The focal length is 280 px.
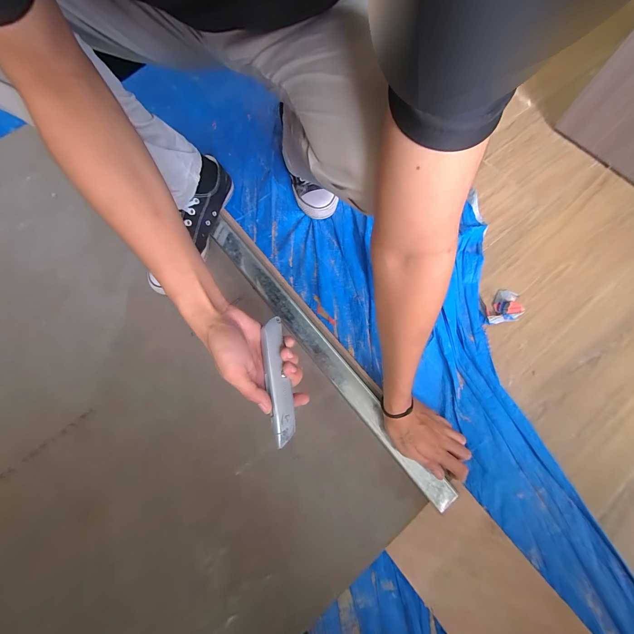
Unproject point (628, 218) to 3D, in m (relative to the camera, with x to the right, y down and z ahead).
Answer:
(0.631, -0.200, 0.564)

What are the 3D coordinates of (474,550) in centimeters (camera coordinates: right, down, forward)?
(20.9, 31.1, 37.1)

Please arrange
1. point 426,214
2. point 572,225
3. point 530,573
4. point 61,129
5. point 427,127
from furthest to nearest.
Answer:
point 572,225, point 530,573, point 61,129, point 426,214, point 427,127

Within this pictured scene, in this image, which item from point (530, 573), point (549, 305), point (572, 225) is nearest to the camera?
point (530, 573)

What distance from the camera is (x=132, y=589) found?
0.379 meters

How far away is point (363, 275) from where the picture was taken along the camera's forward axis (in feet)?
1.708

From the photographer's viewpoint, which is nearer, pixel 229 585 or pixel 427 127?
pixel 427 127

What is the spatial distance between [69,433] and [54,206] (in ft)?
1.505

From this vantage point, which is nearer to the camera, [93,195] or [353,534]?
[93,195]

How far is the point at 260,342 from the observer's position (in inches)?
13.36

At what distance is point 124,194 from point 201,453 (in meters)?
0.363

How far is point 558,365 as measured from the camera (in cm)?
47.1

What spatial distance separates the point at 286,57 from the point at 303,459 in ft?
1.684

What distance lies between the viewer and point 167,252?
0.915 feet

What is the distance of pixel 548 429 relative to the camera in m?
0.442

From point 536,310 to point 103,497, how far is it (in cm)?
76.3

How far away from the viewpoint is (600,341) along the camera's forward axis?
48.0 centimetres

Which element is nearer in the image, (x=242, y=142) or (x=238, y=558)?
(x=238, y=558)

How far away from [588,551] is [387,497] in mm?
278

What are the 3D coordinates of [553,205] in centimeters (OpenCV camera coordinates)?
(48.4, -22.8, 57.1)

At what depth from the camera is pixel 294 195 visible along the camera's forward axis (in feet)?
1.892

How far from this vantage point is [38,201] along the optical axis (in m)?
0.581

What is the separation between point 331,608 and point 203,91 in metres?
1.038
